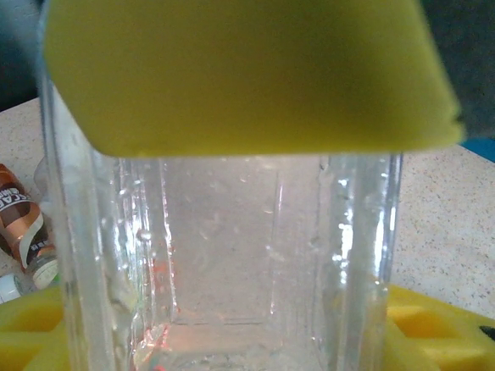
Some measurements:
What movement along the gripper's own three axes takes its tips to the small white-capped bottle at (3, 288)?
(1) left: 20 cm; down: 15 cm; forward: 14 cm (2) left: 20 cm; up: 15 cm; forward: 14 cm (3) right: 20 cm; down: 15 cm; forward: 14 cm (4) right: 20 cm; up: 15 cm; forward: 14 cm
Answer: (1)
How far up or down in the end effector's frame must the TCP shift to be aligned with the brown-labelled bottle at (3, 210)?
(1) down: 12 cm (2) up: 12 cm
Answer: (1)
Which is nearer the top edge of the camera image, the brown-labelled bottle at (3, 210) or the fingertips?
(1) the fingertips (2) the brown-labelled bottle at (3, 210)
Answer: (2)
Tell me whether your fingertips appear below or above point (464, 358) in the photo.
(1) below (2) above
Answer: (2)
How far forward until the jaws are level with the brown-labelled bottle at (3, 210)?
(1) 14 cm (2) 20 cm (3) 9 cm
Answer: (2)
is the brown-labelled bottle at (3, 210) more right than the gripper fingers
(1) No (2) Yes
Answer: (1)
